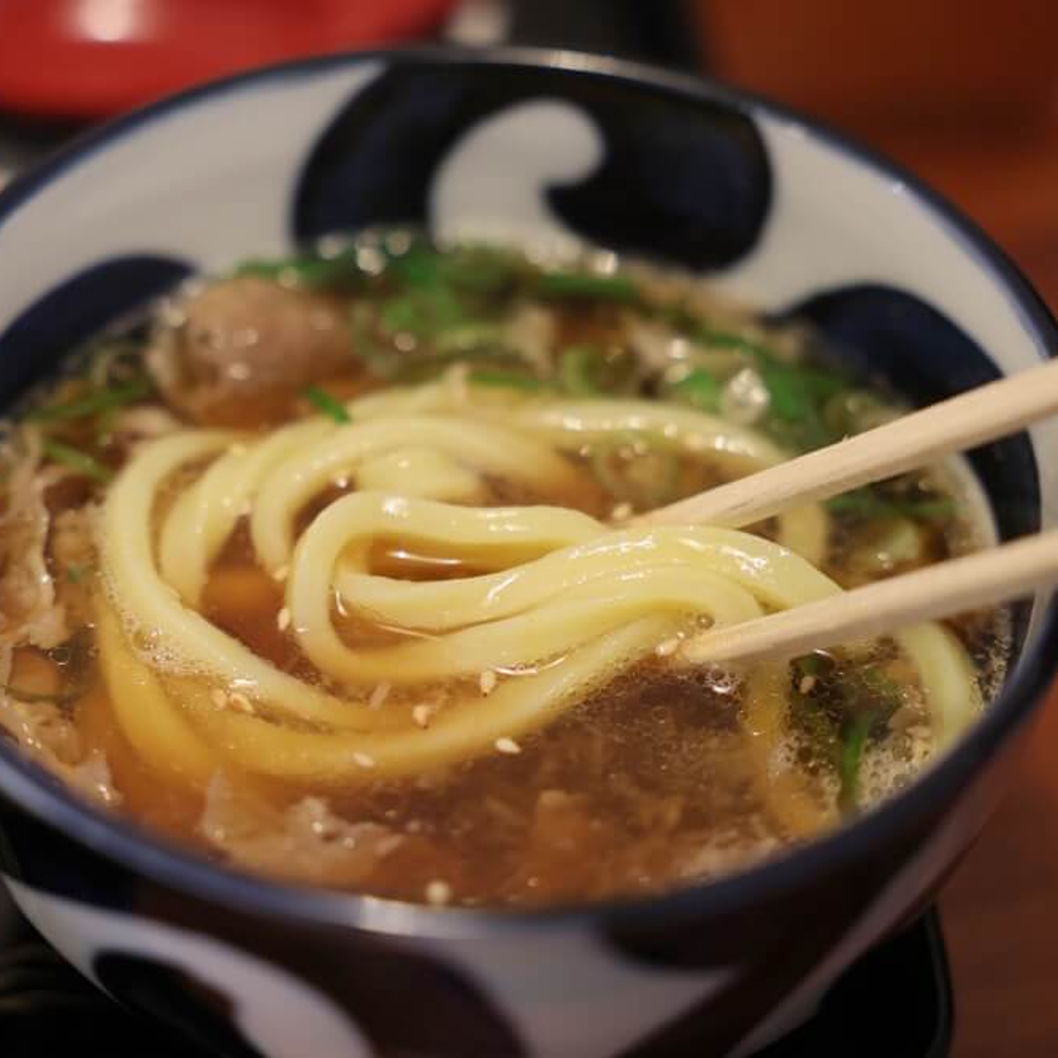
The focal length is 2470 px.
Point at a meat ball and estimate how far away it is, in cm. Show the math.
Location: (249, 351)
Edge pixels: (153, 376), (348, 325)
Apparent size = √((348 - 153)² + (376 - 325)²) = 202 px
Real size ≈ 3.2 cm
Distance from the camera = focal length · real size / apparent size = 2470 · 3.2 / 202 = 39.1 cm
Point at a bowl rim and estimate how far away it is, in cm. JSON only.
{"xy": [392, 912], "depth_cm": 27.2}
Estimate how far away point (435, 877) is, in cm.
31.6
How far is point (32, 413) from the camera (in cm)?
38.6
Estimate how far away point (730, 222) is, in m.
0.399
